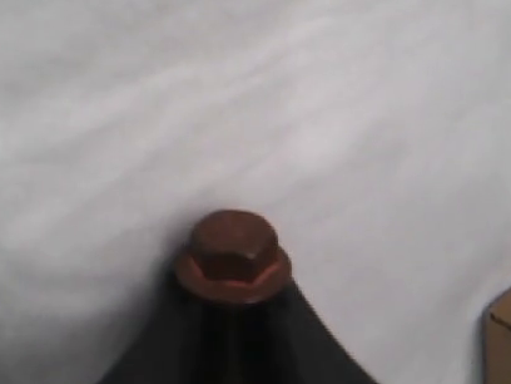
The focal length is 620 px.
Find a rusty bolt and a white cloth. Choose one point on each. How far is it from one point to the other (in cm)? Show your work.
Rusty bolt: pixel (233, 262), depth ~ 9.9 cm
White cloth: pixel (72, 67), depth ~ 9.1 cm
Offset in the image plane ~ 3.8 cm
Depth offset = 9.9 - 9.1 = 0.8 cm
Straight-line distance = sqrt(offset in the image plane**2 + depth offset**2) = sqrt(3.8**2 + 0.8**2) = 3.9 cm
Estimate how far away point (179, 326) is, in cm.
9.3
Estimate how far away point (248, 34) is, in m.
0.106
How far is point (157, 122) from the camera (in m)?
0.101
